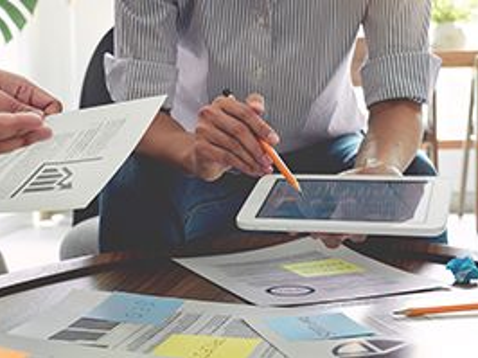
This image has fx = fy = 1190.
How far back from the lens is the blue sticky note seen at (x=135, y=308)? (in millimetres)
Approximately 980 millimetres.
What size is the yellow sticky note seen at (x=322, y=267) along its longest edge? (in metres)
Approximately 0.07 metres.
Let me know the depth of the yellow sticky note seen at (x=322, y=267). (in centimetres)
Approximately 112 centimetres.
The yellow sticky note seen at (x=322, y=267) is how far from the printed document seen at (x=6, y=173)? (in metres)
Approximately 0.33 metres.
